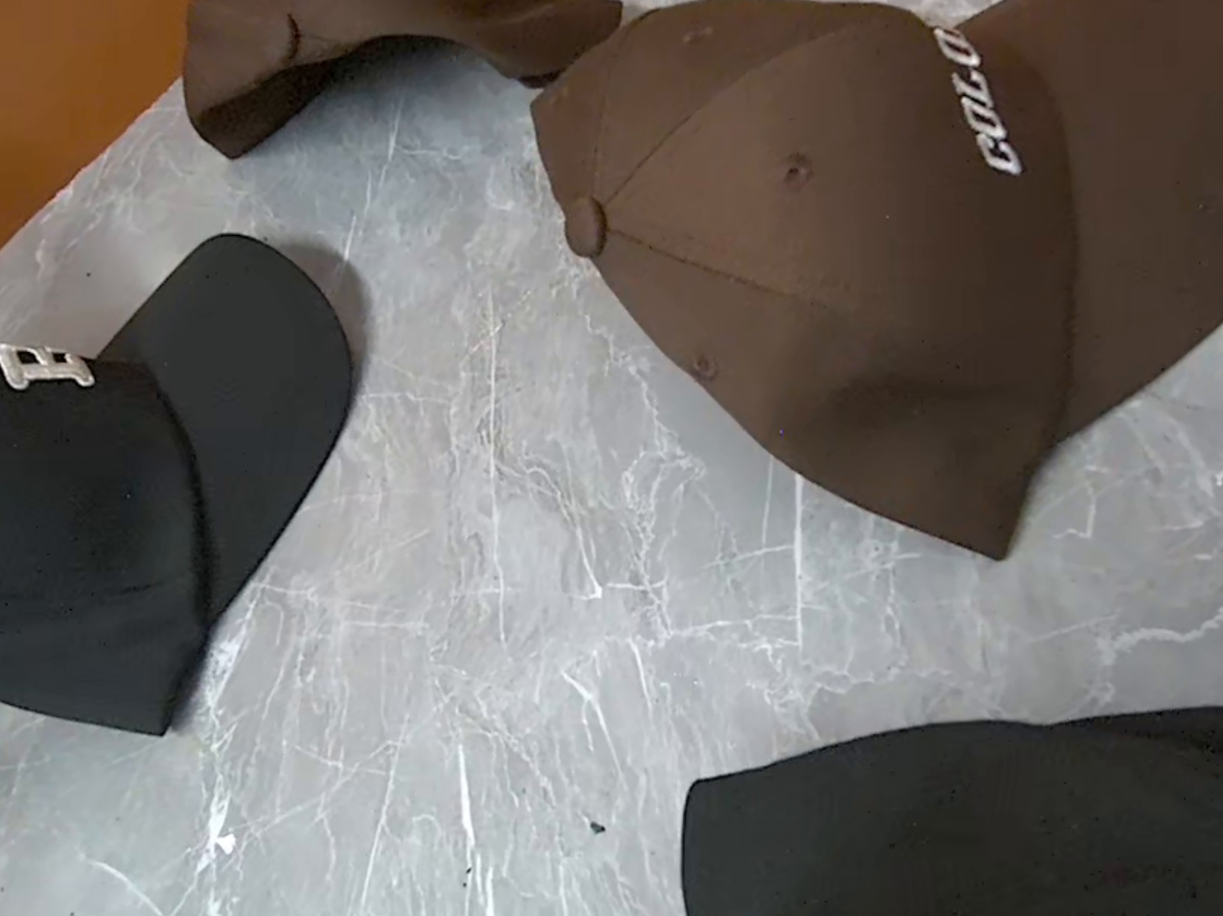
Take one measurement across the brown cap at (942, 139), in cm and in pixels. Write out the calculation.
True size ≈ 14.9 cm
Opposite edges: (795, 0), (1174, 359)
Size in the image = √((1174 - 795)² + (359 - 0)²) = 522 px
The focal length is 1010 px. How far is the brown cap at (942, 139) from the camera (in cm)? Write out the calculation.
Depth = focal length × true size / size in the image = 1010 × 14.9 / 522 = 28.8 cm
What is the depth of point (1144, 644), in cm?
27.4
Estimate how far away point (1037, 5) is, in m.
0.34
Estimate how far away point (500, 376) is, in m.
0.40
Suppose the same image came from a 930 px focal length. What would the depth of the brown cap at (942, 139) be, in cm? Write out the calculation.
Depth = focal length × true size / size in the image = 930 × 14.9 / 522 = 26.5 cm
